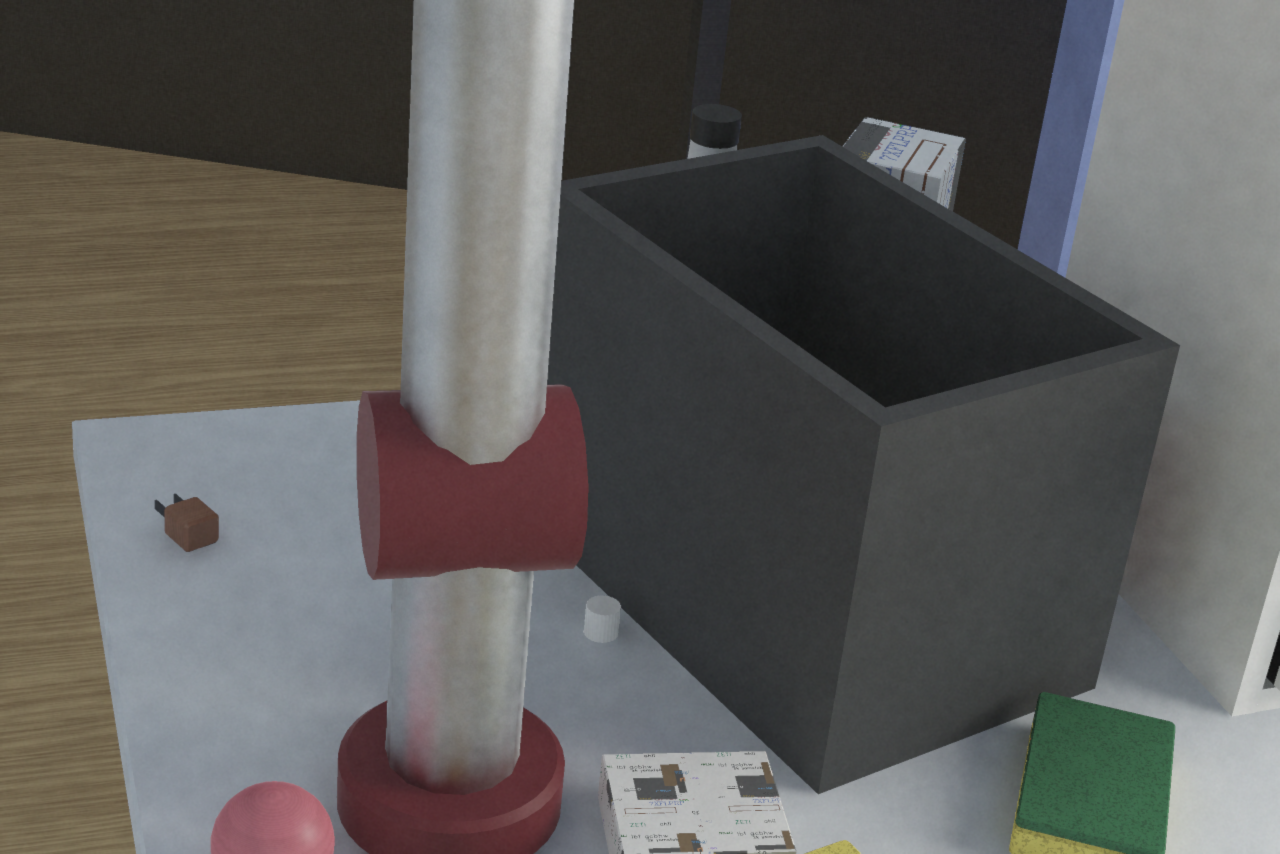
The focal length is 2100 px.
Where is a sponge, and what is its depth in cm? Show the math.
Position in the image: (1094, 781)
Endpoints: (1023, 771), (1169, 798)
Apparent size = √((1169 - 1023)² + (798 - 771)²) = 148 px
Physical size ≈ 7.5 cm
Depth = focal length · physical size / apparent size = 2100 · 7.5 / 148 = 106.4 cm
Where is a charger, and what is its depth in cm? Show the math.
Position in the image: (189, 522)
Endpoints: (181, 498), (198, 547)
Apparent size = √((198 - 181)² + (547 - 498)²) = 52 px
Physical size ≈ 3.2 cm
Depth = focal length · physical size / apparent size = 2100 · 3.2 / 52 = 129.2 cm
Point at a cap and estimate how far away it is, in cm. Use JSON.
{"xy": [602, 619], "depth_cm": 117.5}
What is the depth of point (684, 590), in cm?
115.2
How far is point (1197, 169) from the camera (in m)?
1.16
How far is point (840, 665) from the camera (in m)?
1.04
